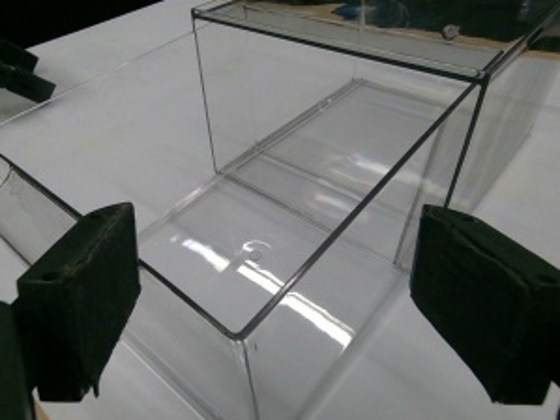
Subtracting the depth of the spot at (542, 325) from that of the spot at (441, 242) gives two centimetres.
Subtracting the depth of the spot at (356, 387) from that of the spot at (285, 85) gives five centimetres.
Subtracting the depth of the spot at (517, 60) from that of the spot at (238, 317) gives three centimetres.
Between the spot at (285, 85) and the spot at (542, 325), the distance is nineteen centimetres.
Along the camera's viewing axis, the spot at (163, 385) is eighteen centimetres out.
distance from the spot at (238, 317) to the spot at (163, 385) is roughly five centimetres
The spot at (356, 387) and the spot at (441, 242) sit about eleven centimetres from each other.
